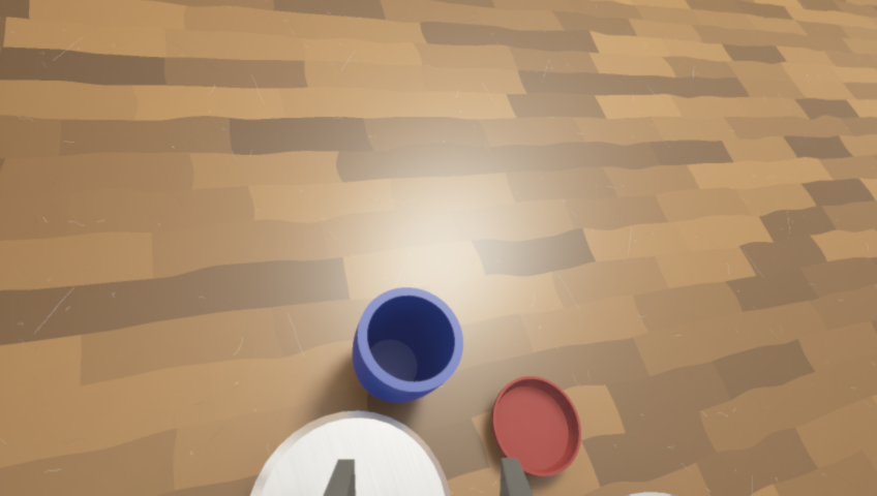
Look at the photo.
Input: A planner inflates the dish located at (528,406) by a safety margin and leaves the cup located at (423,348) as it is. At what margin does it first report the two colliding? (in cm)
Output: around 4 cm
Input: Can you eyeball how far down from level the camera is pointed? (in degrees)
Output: around 56 degrees
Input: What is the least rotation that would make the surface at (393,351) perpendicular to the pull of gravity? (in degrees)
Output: around 0 degrees
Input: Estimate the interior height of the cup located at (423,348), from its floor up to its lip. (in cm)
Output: around 5 cm
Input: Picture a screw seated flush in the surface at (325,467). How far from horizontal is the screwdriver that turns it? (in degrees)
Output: around 90 degrees
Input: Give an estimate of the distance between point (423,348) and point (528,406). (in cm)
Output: around 7 cm
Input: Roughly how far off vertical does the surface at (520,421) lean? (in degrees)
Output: around 90 degrees
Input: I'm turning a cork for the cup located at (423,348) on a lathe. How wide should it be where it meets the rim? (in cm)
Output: around 4 cm
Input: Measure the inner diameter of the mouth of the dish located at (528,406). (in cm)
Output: around 5 cm
